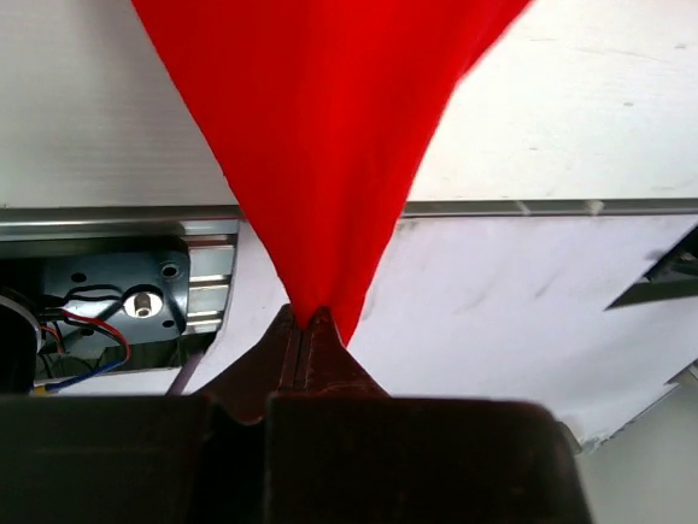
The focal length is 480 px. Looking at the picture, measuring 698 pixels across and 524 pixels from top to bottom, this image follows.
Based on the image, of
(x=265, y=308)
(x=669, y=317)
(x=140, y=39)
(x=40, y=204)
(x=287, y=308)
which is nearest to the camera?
(x=287, y=308)

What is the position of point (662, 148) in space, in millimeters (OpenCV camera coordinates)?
(206, -74, 318)

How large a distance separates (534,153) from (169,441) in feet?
0.92

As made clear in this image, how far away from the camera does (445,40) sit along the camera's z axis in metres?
0.19

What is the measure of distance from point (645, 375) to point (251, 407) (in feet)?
2.64

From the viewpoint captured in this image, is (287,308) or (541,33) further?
(541,33)

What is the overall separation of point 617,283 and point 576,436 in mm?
523

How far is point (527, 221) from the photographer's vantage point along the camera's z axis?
313 mm

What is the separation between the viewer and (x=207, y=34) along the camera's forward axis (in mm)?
159

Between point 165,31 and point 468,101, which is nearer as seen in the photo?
point 165,31

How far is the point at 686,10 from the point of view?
24.1 cm

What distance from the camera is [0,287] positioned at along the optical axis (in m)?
0.19

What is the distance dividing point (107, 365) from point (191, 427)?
0.26m

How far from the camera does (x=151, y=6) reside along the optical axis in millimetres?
150

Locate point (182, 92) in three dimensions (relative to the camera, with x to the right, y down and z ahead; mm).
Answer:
(-61, -62, 169)

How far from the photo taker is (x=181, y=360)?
0.29 metres

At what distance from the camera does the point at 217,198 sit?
218mm

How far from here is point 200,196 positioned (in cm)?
21.4

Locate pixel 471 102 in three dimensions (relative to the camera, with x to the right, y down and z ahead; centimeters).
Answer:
(6.0, -7.8, 23.3)

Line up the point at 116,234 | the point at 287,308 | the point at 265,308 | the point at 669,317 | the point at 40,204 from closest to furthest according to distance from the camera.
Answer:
the point at 287,308 → the point at 40,204 → the point at 116,234 → the point at 265,308 → the point at 669,317

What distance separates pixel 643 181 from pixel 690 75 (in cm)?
8.0
